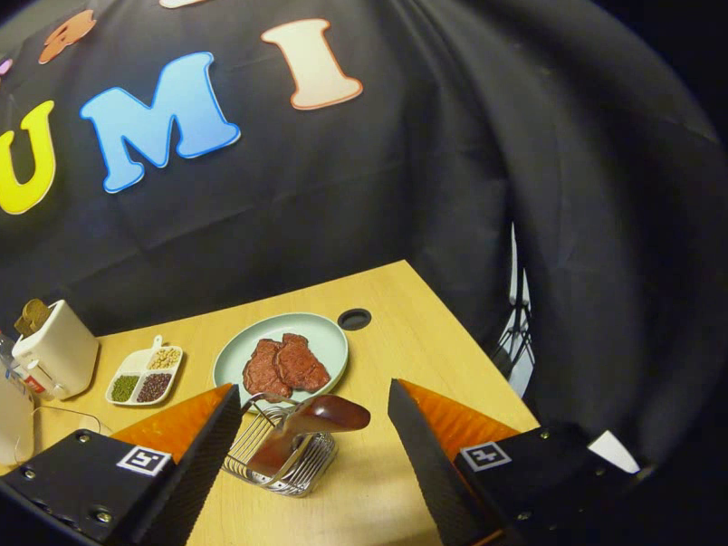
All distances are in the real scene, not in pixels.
How far are the spot at pixel 182,311 and the spot at pixel 327,134 from each other?
0.590 metres

What is the depth value of the spot at pixel 317,420?
0.114 metres

I need the actual distance from the spot at pixel 446,116 to the spot at pixel 322,109, not the on-screen one.
0.265 metres

Is the spot at pixel 135,171 out past 0.2 metres from the camera?
yes

